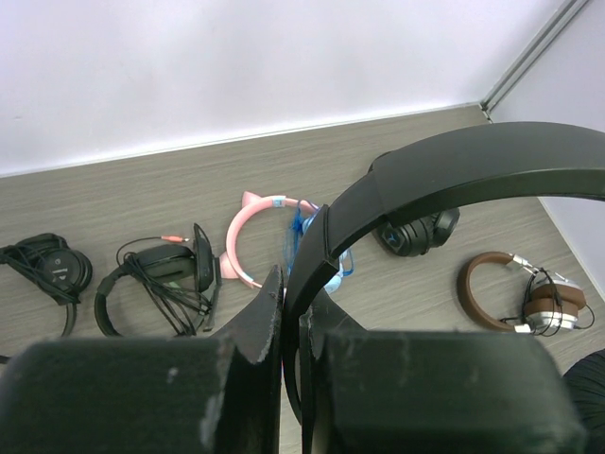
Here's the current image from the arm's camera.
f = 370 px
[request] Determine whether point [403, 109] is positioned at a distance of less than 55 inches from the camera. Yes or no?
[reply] yes
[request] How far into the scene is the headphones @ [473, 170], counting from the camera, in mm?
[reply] 70 millimetres, roughly.
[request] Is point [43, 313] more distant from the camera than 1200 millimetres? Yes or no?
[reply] no
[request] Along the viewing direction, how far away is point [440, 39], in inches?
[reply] Close to 27.3 inches.
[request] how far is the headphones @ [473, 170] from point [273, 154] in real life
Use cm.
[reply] I get 68.9 centimetres.
